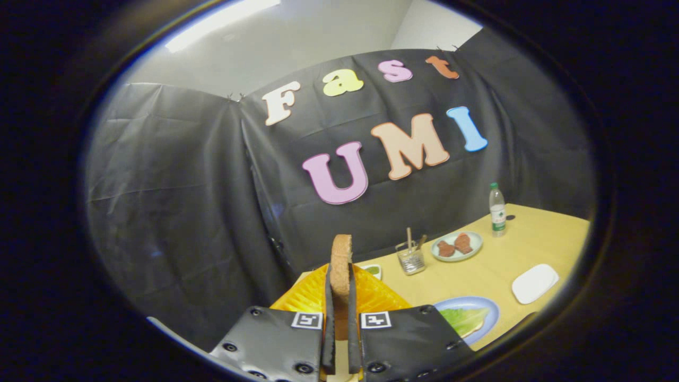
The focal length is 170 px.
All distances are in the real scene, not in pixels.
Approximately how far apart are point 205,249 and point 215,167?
461mm

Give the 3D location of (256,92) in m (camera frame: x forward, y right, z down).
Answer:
(0.919, -0.641, -0.888)

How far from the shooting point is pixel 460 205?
0.80 m

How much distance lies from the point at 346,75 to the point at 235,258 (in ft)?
4.30

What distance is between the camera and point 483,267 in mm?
361

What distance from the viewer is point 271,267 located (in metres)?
0.79

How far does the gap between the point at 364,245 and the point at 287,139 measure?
790 millimetres

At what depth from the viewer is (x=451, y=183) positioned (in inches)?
31.44

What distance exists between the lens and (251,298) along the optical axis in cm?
59.9

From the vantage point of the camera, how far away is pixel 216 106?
0.75 meters

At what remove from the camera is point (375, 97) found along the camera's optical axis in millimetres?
813

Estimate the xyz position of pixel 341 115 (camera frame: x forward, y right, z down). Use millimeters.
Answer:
(847, -13, -515)

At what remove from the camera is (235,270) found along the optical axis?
1.989ft

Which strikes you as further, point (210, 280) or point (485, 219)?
point (485, 219)

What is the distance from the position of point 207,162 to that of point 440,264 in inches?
44.66

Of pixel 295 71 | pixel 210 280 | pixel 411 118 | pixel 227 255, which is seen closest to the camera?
pixel 210 280

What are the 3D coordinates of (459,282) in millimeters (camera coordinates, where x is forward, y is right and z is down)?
(360, 331, 278)

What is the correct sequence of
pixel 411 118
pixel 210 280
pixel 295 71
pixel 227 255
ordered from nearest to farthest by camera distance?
pixel 210 280, pixel 227 255, pixel 411 118, pixel 295 71

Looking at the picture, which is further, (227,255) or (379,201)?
(379,201)

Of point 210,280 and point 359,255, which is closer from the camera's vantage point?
point 210,280

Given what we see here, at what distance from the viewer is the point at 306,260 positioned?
0.91 m

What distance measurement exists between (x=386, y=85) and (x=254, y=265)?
1.34 metres

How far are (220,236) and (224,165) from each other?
1.388ft
